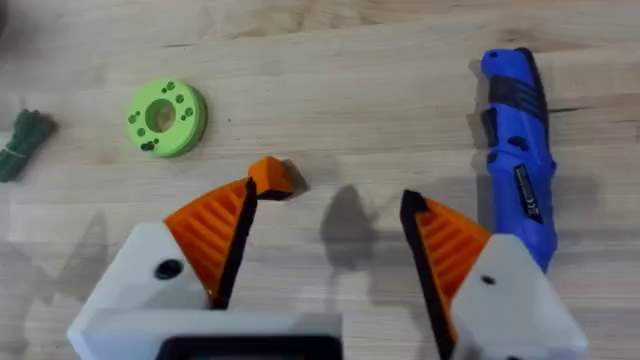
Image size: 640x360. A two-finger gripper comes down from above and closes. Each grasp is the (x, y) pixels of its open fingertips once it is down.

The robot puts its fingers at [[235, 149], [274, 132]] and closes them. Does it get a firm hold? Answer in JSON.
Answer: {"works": false, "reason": "misses"}

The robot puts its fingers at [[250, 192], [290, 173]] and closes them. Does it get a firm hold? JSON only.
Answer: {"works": true}

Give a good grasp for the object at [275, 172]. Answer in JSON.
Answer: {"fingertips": [[247, 196], [289, 164]]}

